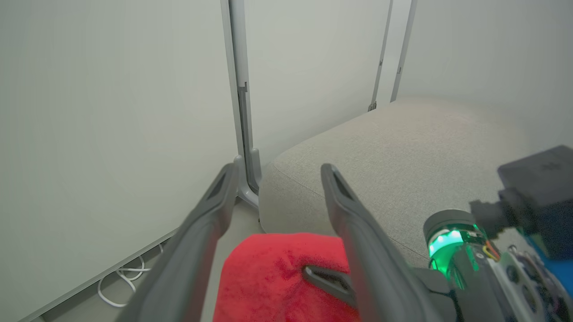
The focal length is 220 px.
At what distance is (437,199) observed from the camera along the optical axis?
412mm

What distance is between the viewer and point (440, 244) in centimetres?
15.1

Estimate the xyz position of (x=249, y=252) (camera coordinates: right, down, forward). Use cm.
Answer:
(-2.4, 6.4, 14.1)

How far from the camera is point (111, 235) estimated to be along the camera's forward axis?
57.4cm

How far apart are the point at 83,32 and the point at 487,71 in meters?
1.519

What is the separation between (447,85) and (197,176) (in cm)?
133.6

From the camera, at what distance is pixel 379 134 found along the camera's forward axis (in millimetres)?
656

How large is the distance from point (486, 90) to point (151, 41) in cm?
142.5

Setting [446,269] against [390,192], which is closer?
[446,269]

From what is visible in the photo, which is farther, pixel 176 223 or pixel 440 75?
pixel 440 75

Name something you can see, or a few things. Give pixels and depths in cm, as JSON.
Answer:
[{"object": "red garment", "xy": [273, 273], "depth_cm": 13.1}]

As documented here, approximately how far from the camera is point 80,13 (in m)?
0.398

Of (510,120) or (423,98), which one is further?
(423,98)

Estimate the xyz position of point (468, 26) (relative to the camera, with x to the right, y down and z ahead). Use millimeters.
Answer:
(878, -616, 1011)

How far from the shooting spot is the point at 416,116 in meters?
0.795

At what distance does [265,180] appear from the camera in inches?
23.52

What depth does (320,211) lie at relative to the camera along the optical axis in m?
0.459

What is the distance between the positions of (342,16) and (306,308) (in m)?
1.128
